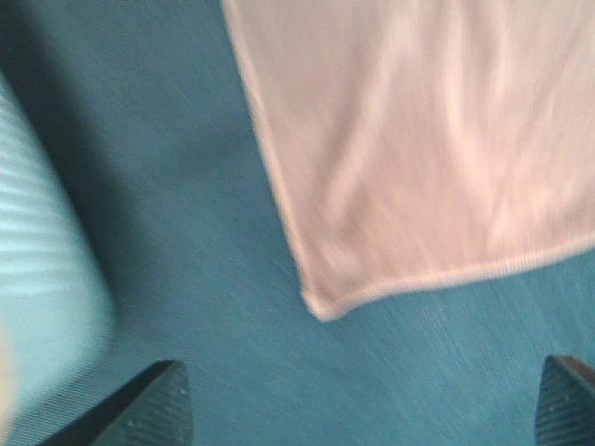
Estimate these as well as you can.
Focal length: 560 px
In gripper-forward terms, how far away is the brown towel at (451, 142) from the tips? Tell me briefly.
=> 30.5 cm.
Relative to the gripper, how far over to the left or right is the brown towel at (451, 142)? Tell me briefly.
=> Best guess: 6.7 cm right.
